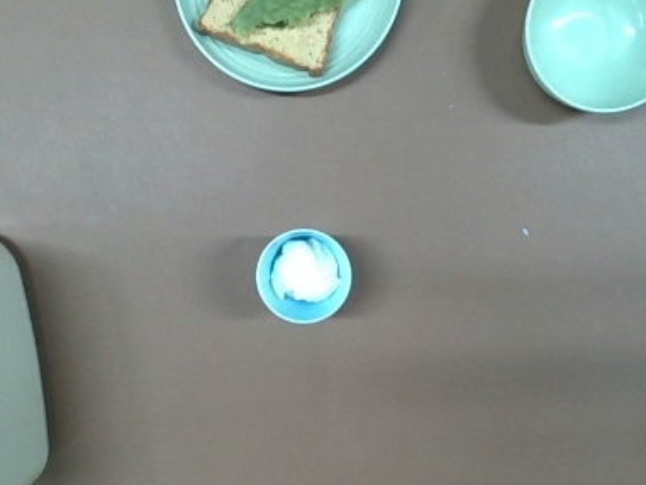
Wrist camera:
Quick one: depth of pixel 16,43? Give it in cm. Answer in a sentence. Answer: Pixel 16,43 has a depth from the camera of 59.5 cm.
Find the depth of pixel 55,270. Give it in cm. Answer in a sentence. Answer: The distance from the camera to pixel 55,270 comes out to 60.8 cm.
Need depth of pixel 628,289 from the camera. Give it in cm. Answer in a sentence. Answer: The scene depth at pixel 628,289 is 61.9 cm.
depth from camera for pixel 536,411
Give it in cm. Answer in a sentence. Answer: The distance from the camera to pixel 536,411 comes out to 62.5 cm.
Is pixel 573,5 nearer than 90 cm to the camera or not? Return a boolean. Answer: true
How far away from the viewer does pixel 540,117 sit? Give it in cm. Answer in a sentence. Answer: The distance from the camera to pixel 540,117 comes out to 60.9 cm.
